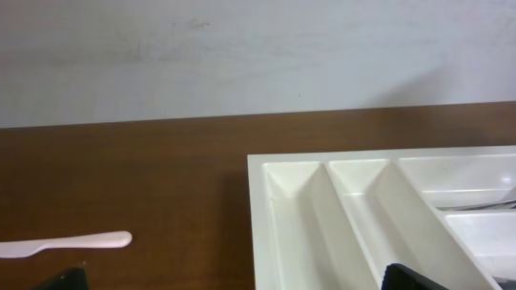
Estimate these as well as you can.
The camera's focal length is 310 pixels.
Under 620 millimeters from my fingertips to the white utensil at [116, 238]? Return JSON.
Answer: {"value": true}
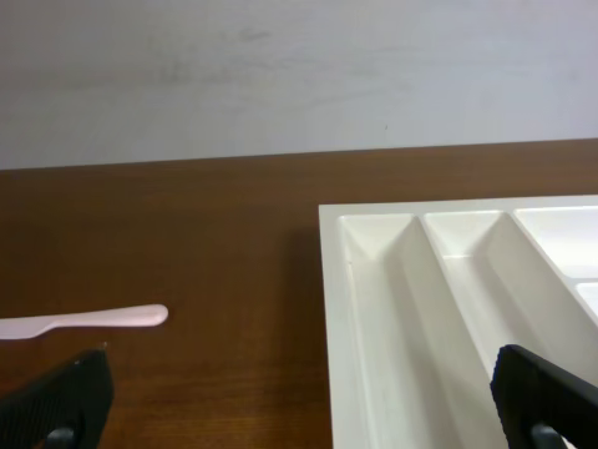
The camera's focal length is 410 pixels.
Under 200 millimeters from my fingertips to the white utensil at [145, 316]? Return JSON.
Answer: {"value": false}
